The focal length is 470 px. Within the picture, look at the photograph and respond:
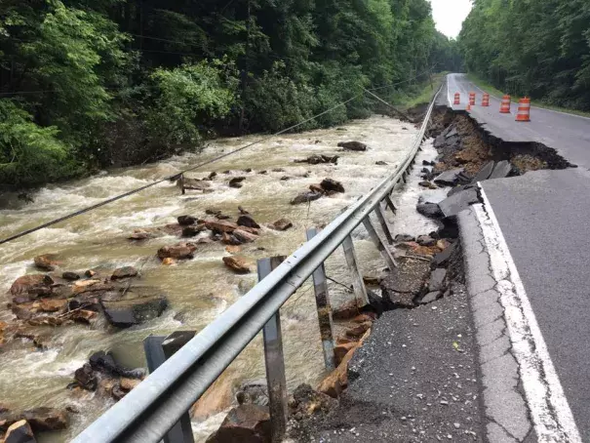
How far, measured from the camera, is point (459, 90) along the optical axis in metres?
56.8

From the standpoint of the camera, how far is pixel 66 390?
4035 millimetres

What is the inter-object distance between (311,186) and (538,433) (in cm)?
892

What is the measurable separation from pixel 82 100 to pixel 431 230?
30.0 ft

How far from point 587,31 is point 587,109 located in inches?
162

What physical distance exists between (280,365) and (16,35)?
11.5m

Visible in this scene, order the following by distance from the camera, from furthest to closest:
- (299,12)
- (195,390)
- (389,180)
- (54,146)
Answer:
(299,12), (54,146), (389,180), (195,390)

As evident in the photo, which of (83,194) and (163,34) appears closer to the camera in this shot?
(83,194)

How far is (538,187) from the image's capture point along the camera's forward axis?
7.54 meters

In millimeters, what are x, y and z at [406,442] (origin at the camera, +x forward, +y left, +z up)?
(2285, -536, -1065)

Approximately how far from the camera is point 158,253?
7.02m

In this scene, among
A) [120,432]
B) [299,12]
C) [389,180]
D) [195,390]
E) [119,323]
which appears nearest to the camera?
[120,432]

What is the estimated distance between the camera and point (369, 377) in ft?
9.50

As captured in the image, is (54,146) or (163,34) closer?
(54,146)

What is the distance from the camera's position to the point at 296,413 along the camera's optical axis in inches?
106

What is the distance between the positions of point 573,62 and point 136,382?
35.2 metres

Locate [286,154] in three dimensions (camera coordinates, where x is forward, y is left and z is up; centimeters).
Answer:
(1691, 31, 238)

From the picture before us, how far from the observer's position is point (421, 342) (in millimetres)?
3268

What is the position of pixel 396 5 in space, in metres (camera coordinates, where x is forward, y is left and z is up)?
(57.06, -12.21, 25.99)

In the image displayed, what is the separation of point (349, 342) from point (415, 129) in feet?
83.1

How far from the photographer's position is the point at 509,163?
9.83 m

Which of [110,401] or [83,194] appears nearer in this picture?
[110,401]

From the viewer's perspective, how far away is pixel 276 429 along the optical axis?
2486mm
